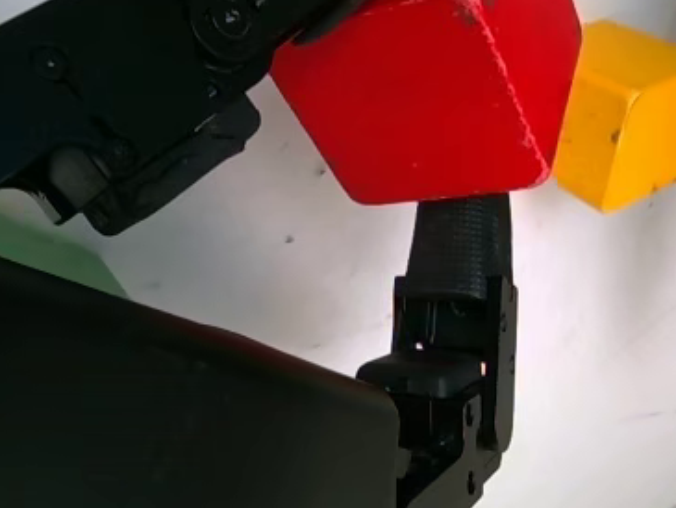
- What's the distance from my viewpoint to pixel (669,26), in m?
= 0.303
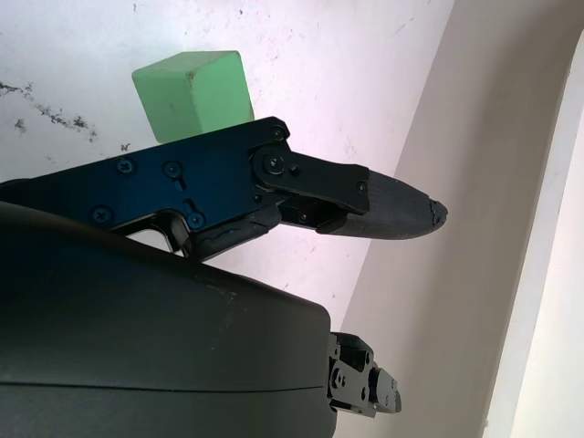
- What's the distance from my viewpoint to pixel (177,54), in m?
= 0.241
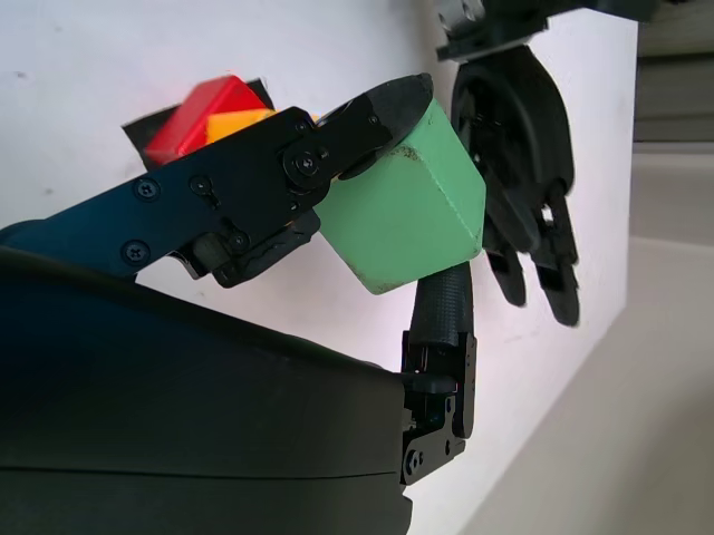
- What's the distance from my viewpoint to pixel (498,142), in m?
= 0.312
